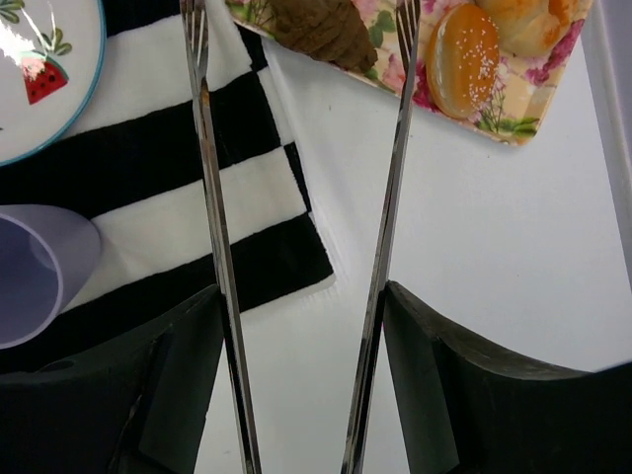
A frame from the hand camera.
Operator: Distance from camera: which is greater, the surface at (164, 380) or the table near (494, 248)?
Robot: table near (494, 248)
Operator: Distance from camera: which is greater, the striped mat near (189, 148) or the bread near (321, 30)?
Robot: striped mat
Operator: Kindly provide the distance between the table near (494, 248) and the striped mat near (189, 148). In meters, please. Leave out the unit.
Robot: 0.294
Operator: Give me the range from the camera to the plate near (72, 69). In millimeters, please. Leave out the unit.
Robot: 279
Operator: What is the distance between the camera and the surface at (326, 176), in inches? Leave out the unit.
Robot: 13.2
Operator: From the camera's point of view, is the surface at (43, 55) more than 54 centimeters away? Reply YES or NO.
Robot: NO
